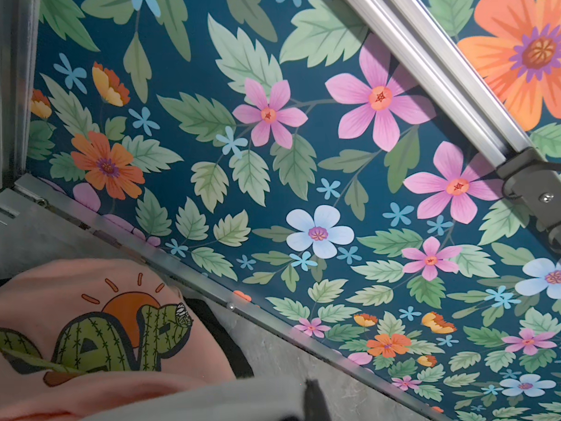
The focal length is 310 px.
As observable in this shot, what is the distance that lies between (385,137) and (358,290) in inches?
9.24

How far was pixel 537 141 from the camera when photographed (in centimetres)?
25.7

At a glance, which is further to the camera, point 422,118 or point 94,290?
point 94,290

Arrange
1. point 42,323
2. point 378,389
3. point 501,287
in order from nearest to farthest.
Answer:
point 42,323
point 501,287
point 378,389

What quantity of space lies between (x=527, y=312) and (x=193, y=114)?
1.631ft

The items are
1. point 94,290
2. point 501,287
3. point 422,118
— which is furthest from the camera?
point 501,287

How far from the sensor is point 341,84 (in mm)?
273

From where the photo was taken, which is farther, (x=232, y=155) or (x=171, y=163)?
(x=171, y=163)

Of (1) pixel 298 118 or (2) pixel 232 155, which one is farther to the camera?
(2) pixel 232 155

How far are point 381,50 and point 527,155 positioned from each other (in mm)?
141

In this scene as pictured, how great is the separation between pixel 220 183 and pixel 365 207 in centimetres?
17.1

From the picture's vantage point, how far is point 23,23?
1.008 ft

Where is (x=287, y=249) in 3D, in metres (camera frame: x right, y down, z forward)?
(0.011, 0.050, 0.421)

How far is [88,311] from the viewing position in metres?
0.313

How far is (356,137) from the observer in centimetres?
30.0

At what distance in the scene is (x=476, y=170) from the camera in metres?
0.290

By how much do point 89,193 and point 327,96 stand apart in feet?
1.099

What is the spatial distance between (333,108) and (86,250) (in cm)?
33.7

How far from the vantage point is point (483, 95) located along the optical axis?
0.219 meters

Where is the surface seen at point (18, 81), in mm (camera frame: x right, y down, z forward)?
(-258, -120, 343)

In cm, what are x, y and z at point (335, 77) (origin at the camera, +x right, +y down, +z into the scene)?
(4.9, -10.7, 27.0)

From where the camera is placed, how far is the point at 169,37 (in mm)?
286

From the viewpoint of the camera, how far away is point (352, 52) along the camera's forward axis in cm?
25.4
